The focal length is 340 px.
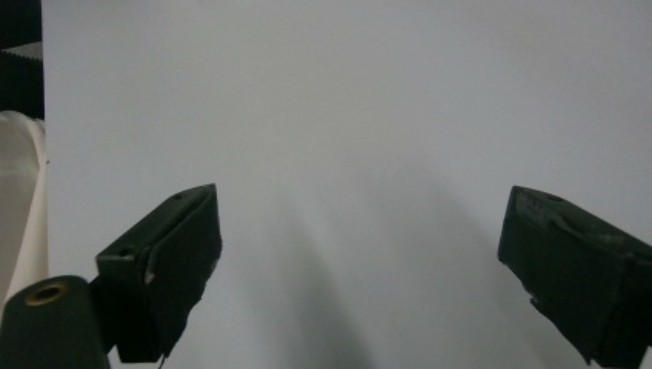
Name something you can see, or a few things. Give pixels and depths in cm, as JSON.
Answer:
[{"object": "pale cloth", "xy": [19, 208], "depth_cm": 21.8}]

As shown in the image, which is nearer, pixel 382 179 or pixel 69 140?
pixel 382 179

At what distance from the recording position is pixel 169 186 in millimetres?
204

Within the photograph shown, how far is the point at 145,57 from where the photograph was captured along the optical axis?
11.01 inches

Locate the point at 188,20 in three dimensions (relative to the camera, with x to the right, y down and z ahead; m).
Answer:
(-0.127, -0.151, 0.307)

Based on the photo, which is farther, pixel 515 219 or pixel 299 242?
pixel 299 242

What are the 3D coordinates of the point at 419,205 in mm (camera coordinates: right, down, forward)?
(52, 12, 186)

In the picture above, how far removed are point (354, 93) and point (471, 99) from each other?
3.16 inches

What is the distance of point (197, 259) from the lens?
80 millimetres

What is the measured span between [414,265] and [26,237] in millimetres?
232

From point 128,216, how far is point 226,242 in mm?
64

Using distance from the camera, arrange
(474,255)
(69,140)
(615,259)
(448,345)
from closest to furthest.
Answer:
(615,259), (448,345), (474,255), (69,140)

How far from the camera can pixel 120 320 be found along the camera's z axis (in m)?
0.065

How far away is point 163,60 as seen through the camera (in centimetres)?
27.6

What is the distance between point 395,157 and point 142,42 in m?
0.249

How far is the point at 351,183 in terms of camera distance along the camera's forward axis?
197 millimetres

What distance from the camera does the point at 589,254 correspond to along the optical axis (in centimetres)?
6.6

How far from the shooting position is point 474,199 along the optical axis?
186 mm
